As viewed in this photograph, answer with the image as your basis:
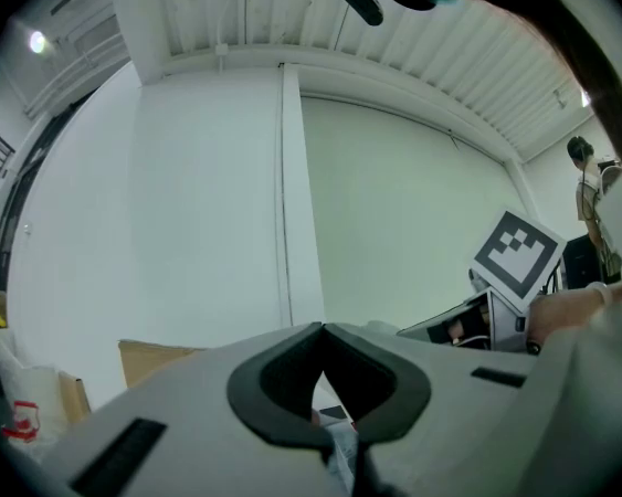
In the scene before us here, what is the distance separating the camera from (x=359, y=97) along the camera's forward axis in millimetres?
1160

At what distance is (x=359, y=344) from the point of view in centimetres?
7.7

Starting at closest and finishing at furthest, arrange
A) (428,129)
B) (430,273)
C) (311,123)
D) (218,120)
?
(218,120)
(430,273)
(311,123)
(428,129)

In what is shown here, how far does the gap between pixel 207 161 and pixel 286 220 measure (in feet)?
1.43

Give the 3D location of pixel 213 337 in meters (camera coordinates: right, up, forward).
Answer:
(-0.285, -0.259, 0.422)

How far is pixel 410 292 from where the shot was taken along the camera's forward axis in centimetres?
81.1

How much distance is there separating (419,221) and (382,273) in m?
0.48

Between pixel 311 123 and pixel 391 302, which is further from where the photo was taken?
pixel 311 123

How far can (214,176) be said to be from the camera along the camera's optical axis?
567 mm

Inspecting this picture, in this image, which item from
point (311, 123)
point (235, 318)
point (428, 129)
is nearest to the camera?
point (235, 318)

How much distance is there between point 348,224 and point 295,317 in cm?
56.3

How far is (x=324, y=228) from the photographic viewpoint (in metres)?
0.82

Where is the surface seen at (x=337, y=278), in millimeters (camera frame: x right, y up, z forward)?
(121, -141, 754)

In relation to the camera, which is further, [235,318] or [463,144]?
[463,144]

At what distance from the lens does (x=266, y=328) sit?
0.45 meters

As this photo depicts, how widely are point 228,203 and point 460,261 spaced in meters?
1.46

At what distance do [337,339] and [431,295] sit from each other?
1043 millimetres

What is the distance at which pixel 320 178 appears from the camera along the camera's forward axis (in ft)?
2.96

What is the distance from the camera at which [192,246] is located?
0.49 meters

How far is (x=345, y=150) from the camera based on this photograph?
3.282 ft

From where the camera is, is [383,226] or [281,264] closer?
[281,264]

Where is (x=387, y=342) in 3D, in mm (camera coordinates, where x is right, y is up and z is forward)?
(38, -49, 74)

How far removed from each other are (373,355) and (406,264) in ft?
3.06
